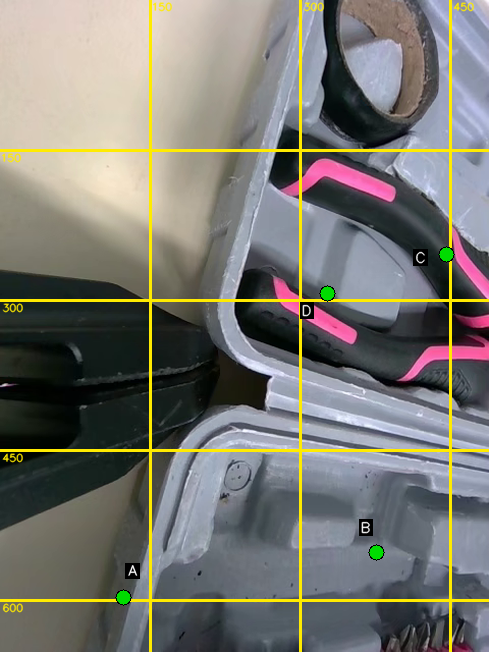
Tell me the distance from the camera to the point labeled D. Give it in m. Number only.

0.107

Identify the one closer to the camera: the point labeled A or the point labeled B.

point labeled A

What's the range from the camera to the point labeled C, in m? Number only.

0.117

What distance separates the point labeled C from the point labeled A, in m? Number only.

0.118

